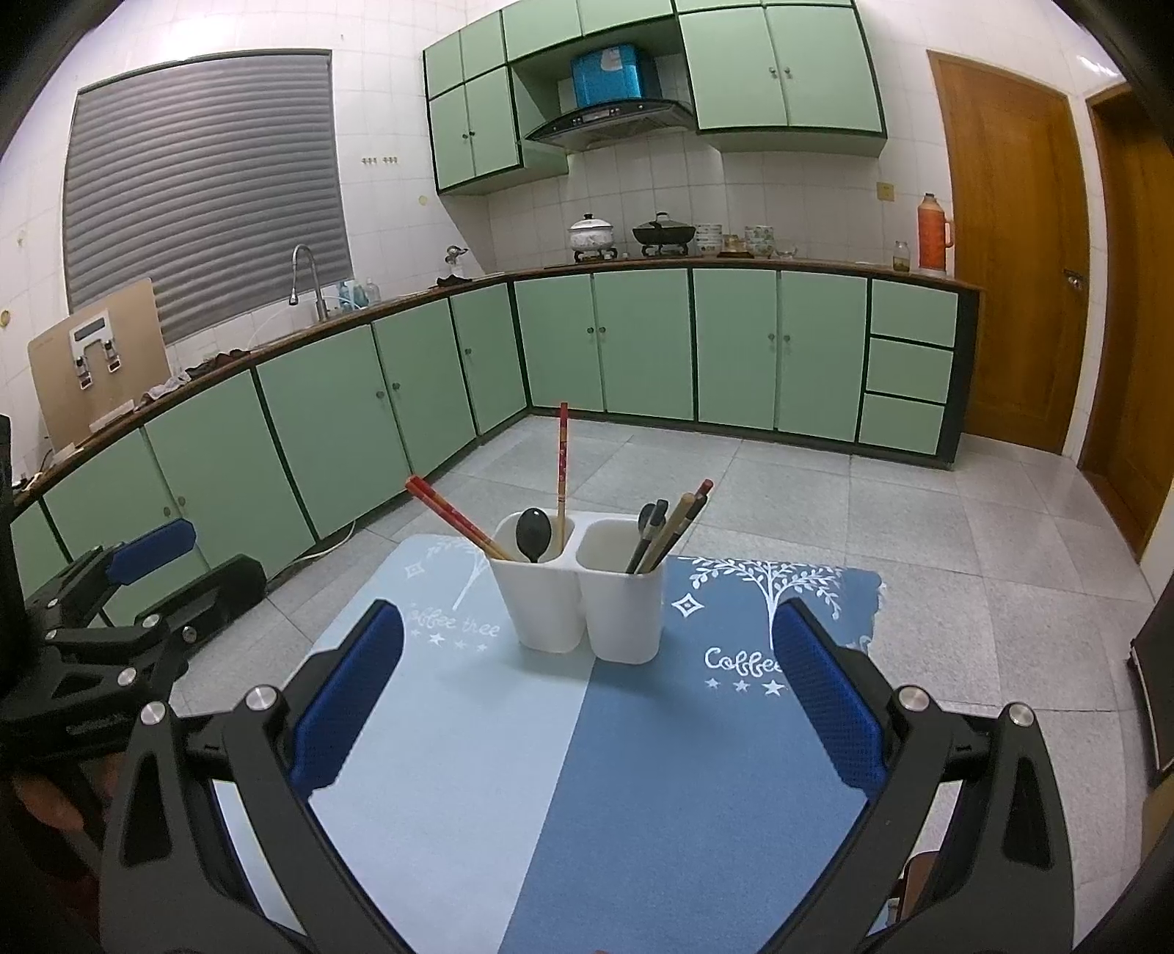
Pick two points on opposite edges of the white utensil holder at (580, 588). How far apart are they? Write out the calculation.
True size ≈ 13.8 cm
Edges: (498, 582), (662, 591)
Size in pixels = √((662 − 498)² + (591 − 582)²) = 164 px
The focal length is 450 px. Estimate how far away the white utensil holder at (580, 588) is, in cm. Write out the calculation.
Distance = focal length × true size ÷ size in pixels = 450 × 13.8 ÷ 164 = 37.9 cm
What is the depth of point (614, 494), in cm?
163.4
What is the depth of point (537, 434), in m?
2.189
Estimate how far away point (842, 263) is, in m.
1.406
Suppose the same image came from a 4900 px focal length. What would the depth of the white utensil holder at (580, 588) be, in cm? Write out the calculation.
Distance = focal length × true size ÷ size in pixels = 4900 × 13.8 ÷ 164 = 412.3 cm
